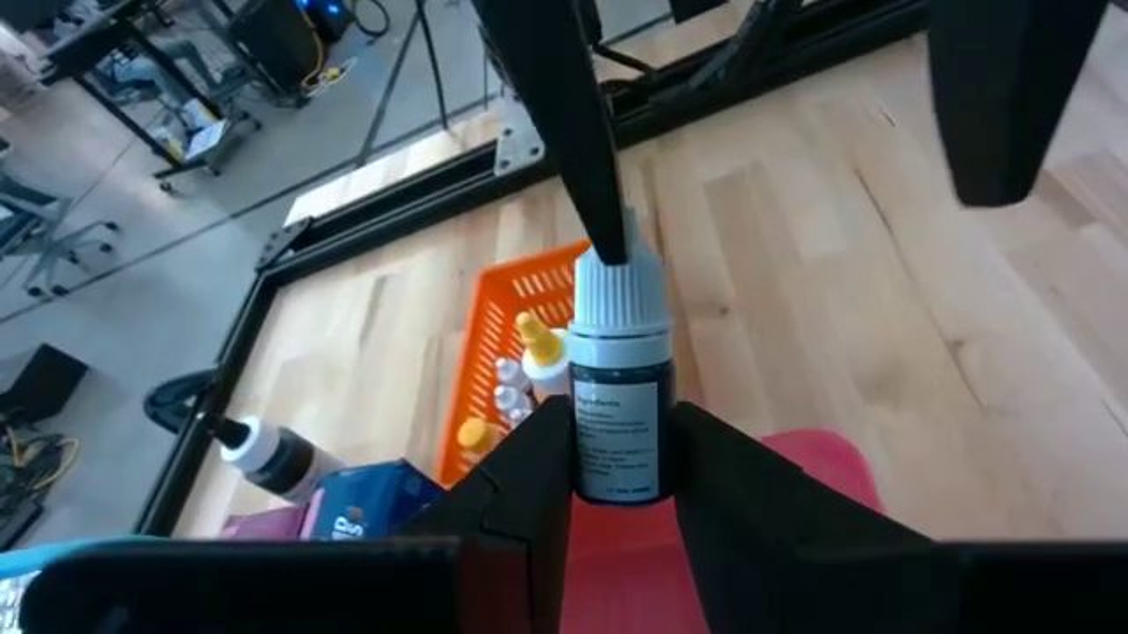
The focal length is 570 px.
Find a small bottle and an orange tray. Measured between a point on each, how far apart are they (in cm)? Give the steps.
Small bottle: pixel (284, 465), depth ≈ 31.6 cm
Orange tray: pixel (522, 284), depth ≈ 37.2 cm
Offset across the image ≈ 16.5 cm
Depth offset = 37.2 − 31.6 = 5.6 cm
Straight-line distance = √(offset across the image² + depth offset²) = √(16.5² + 5.6²) = 17.4 cm
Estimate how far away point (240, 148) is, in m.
3.875
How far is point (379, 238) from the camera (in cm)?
56.1
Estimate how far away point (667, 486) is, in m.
0.093
